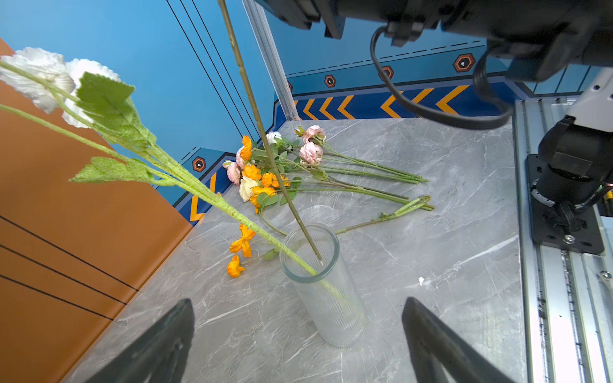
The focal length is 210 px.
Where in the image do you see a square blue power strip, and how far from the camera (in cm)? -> There isn't a square blue power strip in this view.
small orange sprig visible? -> Yes
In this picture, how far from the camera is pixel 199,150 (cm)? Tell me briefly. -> Its depth is about 66.6 centimeters.
